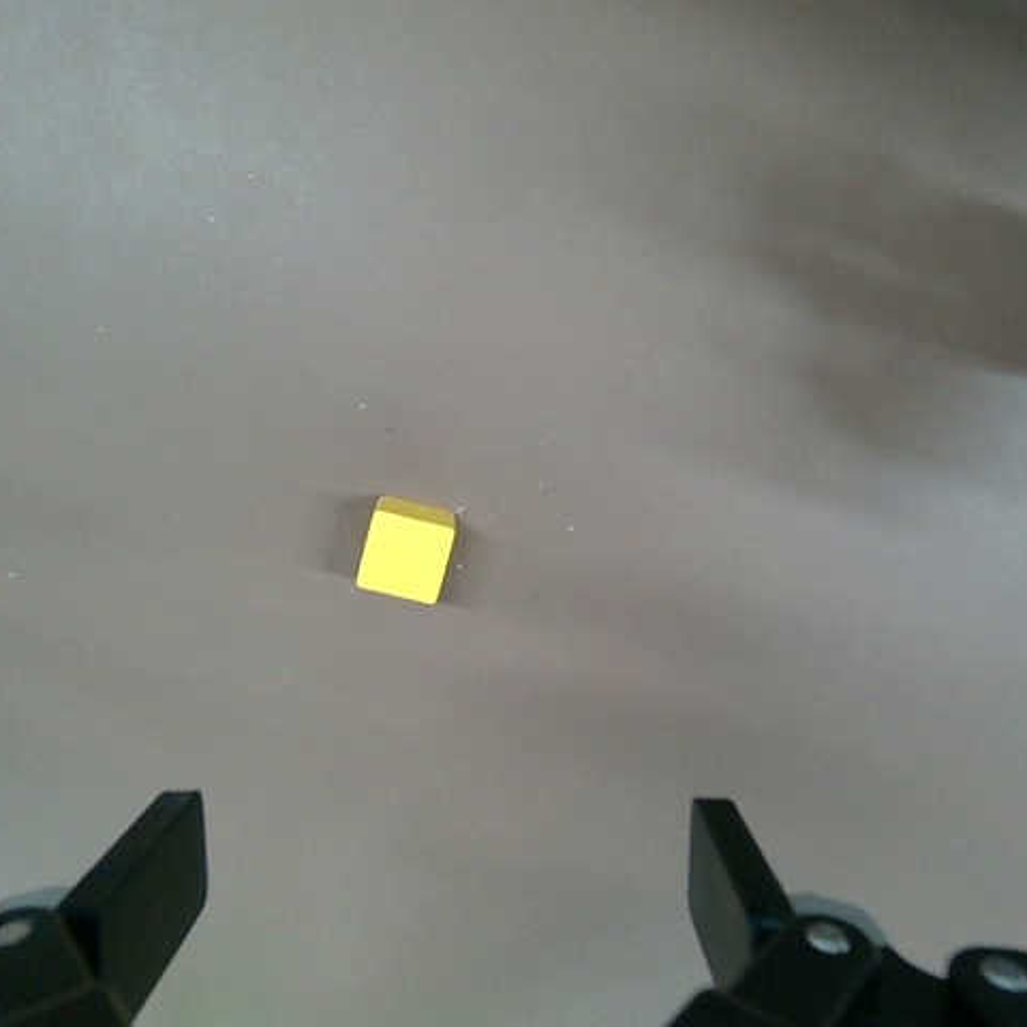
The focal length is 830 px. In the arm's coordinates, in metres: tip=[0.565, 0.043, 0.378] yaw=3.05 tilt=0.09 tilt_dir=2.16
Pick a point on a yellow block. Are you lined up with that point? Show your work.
Yellow block: pixel (407, 550)
Spot straight below the gripper: (456, 503)
Error right in the picture ≈ -0.029 m
Error up in the picture ≈ -0.021 m
Picture right, in the arm's axes = (cos(yaw), sin(yaw)) = (cos(3.05), sin(3.05)) = (-0.996, 0.091)
Picture up, in the arm's axes = (-sin(yaw), cos(yaw)) = (-0.091, -0.996)
Move = error right * picture right + error up * picture up = -0.029 * (-0.996, 0.091) + (-0.021) * (-0.091, -0.996) = (0.031, 0.018) m
Goal = tip + move = (0.565, 0.043) + (0.031, 0.018) = (0.596, 0.061) m
Length of the move = sqrt(0.031^2 + 0.018^2) = 0.036 m
Lined up (within 0.02 m)? 0.036 >= 0.02, so no
